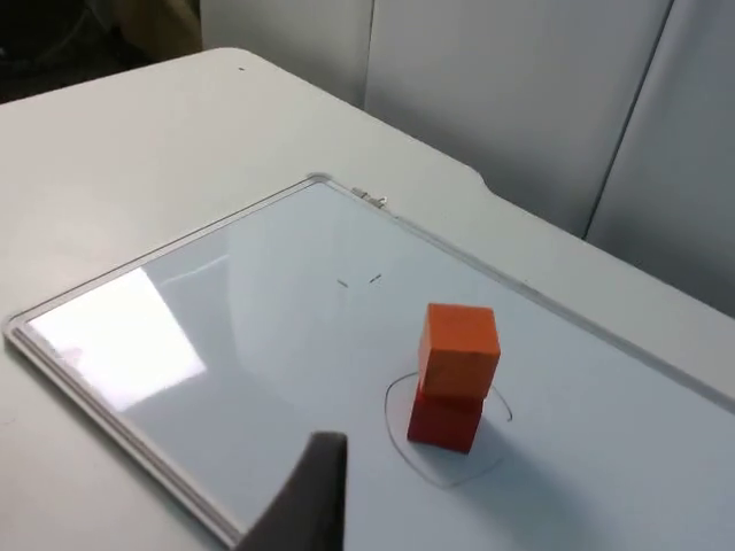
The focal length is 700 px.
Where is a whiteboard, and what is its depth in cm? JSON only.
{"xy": [264, 332], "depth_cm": 61.4}
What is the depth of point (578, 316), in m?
0.68
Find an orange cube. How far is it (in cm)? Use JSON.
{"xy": [461, 344], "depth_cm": 47.6}
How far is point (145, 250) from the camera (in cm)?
68.8
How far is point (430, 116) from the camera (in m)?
0.97
